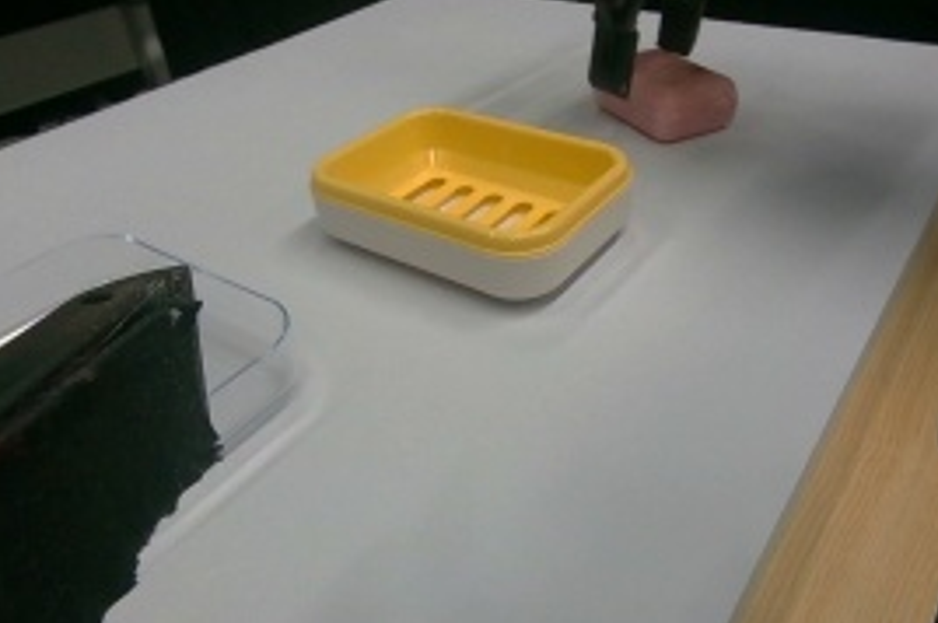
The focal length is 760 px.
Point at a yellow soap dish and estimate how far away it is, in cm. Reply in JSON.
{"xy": [470, 197], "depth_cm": 37.0}
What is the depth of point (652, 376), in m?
0.270
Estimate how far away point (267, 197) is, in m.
0.402
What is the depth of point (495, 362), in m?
0.283
